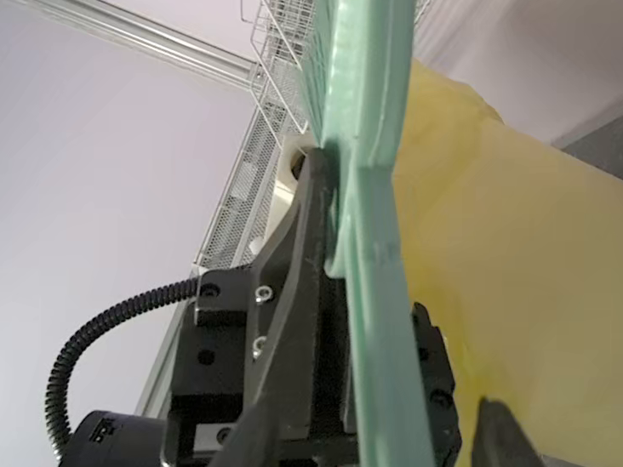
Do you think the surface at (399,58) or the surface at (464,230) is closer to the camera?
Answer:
It's the surface at (399,58).
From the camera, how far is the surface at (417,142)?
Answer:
It's 35.0 centimeters away.
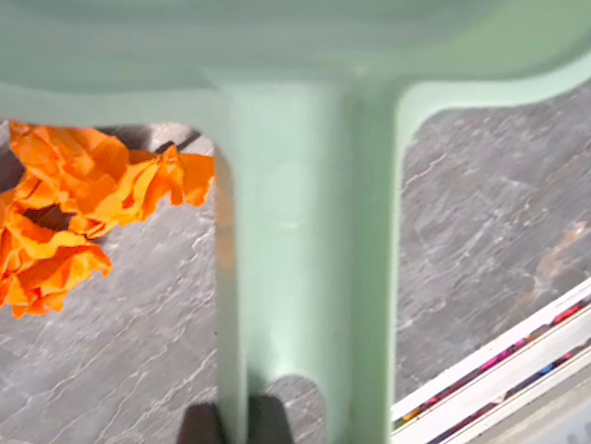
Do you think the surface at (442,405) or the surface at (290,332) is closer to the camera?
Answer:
It's the surface at (290,332).
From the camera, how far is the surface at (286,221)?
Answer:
It's 9.2 centimeters away.
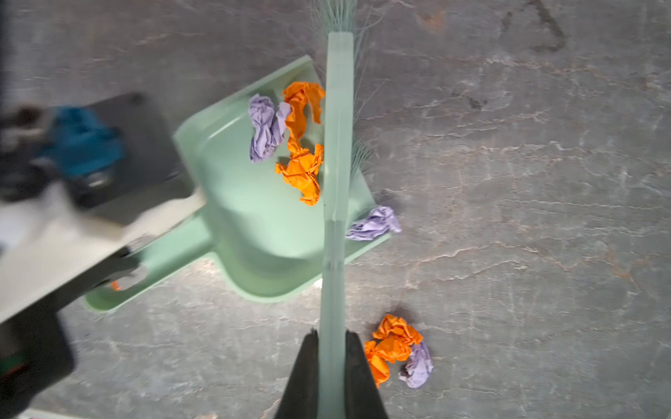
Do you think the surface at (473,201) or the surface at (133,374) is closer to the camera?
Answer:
It's the surface at (473,201).
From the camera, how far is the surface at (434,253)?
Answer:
It's 23.5 centimeters away.
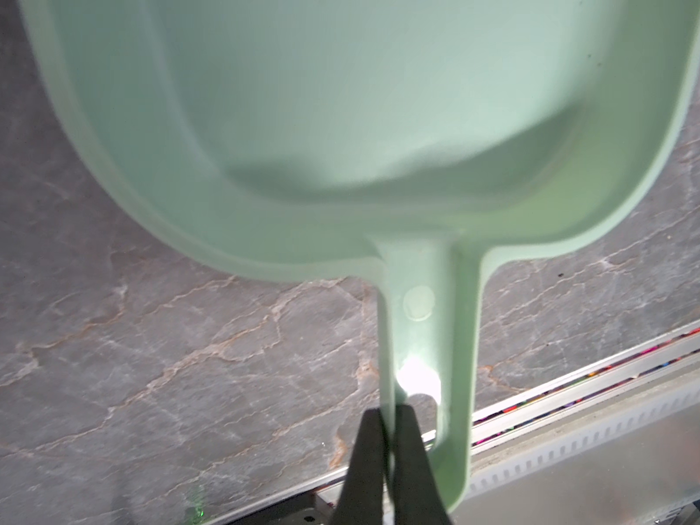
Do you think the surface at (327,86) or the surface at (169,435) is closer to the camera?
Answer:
It's the surface at (327,86).
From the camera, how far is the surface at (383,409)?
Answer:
It's 8.6 centimeters away.
